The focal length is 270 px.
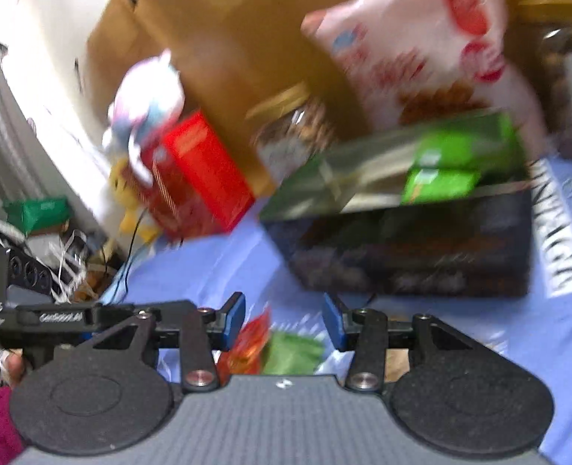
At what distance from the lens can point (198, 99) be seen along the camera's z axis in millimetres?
433

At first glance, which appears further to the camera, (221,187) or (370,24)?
(221,187)

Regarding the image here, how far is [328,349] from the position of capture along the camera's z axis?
0.591ft

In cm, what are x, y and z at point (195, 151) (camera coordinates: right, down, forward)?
(-14.5, -12.9, 41.4)

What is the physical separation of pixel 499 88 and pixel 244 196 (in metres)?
0.422

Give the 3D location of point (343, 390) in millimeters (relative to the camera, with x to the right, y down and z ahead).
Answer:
(13, 36, 54)

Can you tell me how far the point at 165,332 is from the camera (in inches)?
3.10

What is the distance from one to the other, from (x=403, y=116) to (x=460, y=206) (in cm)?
18.0

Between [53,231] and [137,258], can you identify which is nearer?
[137,258]

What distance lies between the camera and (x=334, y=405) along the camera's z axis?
49 millimetres

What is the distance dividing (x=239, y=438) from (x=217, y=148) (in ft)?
1.512

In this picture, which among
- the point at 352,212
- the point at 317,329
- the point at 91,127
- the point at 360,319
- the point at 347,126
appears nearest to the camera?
the point at 360,319

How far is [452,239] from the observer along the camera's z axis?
12.3 cm

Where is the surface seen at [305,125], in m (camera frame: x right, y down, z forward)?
(0.024, -0.128, 0.315)

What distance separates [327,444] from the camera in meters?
0.039

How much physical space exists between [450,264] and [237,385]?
130mm

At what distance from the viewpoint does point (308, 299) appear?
0.230 m

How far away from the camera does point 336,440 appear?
4.0 cm

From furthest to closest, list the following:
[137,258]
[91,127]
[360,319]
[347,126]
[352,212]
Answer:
[91,127] → [137,258] → [347,126] → [352,212] → [360,319]

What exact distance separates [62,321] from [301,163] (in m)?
0.291

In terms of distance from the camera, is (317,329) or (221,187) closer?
(317,329)

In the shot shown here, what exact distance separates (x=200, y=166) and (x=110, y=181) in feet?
0.947

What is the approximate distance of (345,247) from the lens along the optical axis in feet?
0.564
